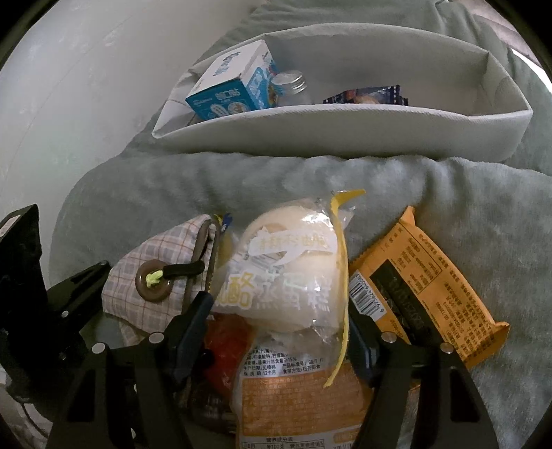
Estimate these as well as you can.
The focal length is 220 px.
point x=412, y=246/the grey bin at pixel x=345, y=126 farther from lens - The grey bin at pixel x=345, y=126.
the blue carton at pixel x=237, y=87 z-depth - 14 centimeters.
distance camera to point x=338, y=125 - 11 centimeters.
depth of the wrapped bun at pixel x=293, y=273 - 9 centimeters.
deeper object, point x=193, y=349 vs point x=171, y=183 - Point x=171, y=183.
3D distance between the grey bin at pixel x=345, y=126 and the blue carton at pixel x=237, y=87 - 9 centimeters.
